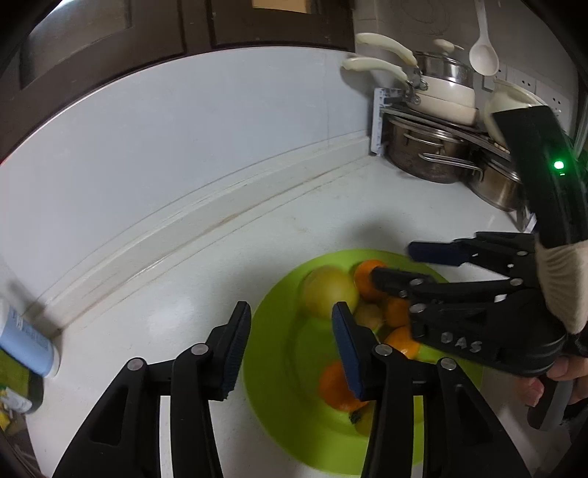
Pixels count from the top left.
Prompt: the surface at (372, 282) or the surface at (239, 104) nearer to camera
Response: the surface at (372, 282)

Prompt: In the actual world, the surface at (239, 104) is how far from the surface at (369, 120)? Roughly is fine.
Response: 33 cm

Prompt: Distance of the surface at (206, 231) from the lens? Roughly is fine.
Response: 31 cm

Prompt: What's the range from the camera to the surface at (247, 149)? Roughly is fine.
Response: 31 cm

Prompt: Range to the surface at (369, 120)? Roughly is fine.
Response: 44 cm

